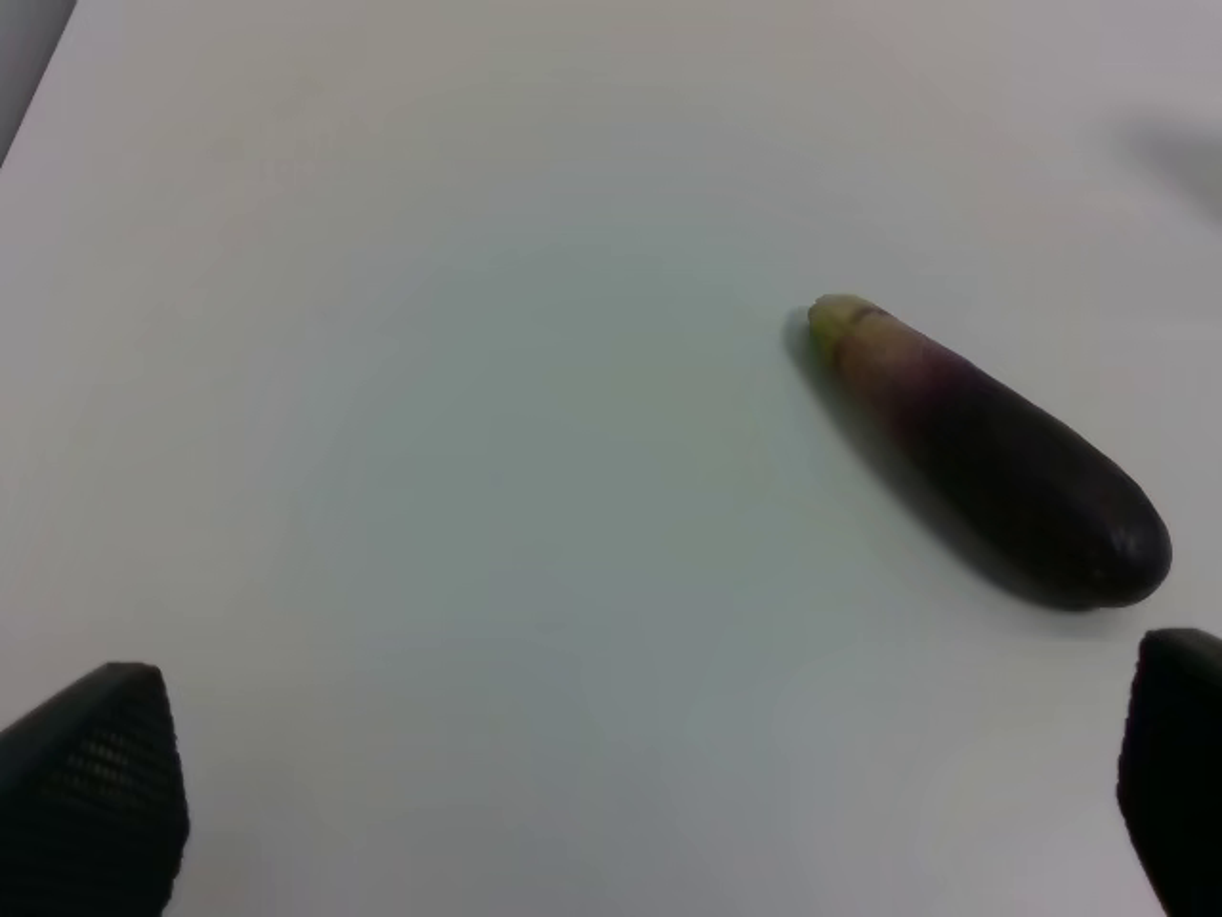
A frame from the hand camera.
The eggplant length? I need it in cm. I make the eggplant about 15.2 cm.
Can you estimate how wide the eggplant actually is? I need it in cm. Around 4.4 cm across.
